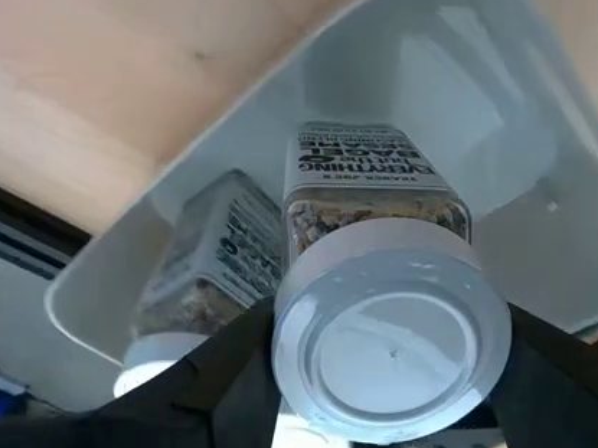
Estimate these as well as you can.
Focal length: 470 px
Q: Of the wooden desk at 54,68 and the white-topped jar at 389,327, which has the smaller depth?
A: The white-topped jar.
Q: How far is the white tray at 574,156 from me, looking through this camera?
A: 20.3 cm.
Q: Which one's nearer, the surface at 241,13 or the surface at 90,393?
A: The surface at 241,13.
Q: what's the real distance the white-topped jar at 389,327 to the wooden desk at 54,68
A: 19.5 cm.
Q: How much is the distance from the white tray at 574,156 to the surface at 529,71?
A: 4.9 cm.
Q: How far off is the surface at 218,418 from whoever took this picture?
A: 5.9 cm.
Q: What distance is the surface at 529,71 from the camera at?
A: 18.4 cm.
